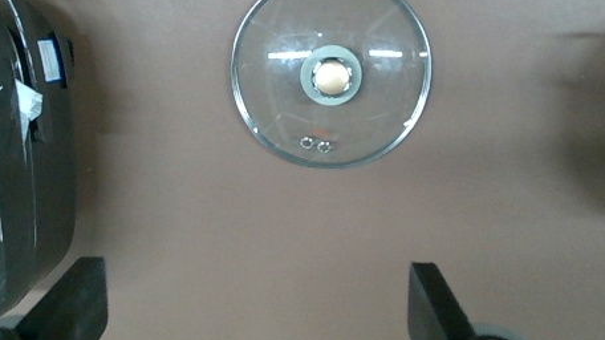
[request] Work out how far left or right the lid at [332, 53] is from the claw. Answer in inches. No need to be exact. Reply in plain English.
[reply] The lateral shift required before the jaws line up with the lid at [332, 53] is 2 inches to the right.
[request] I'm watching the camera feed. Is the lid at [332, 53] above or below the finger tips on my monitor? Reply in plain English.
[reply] The lid at [332, 53] appears above the finger tips in the photo.
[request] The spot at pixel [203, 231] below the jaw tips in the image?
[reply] No.
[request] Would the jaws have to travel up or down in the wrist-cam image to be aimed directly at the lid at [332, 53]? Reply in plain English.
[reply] Pointing the TCP at the lid at [332, 53] means moving it in the image up.
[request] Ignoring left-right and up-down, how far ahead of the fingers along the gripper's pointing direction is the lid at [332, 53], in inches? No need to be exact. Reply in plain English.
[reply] The forward offset of the lid at [332, 53] from the gripper's fingertips along the gripper's pointing direction is 17 inches.
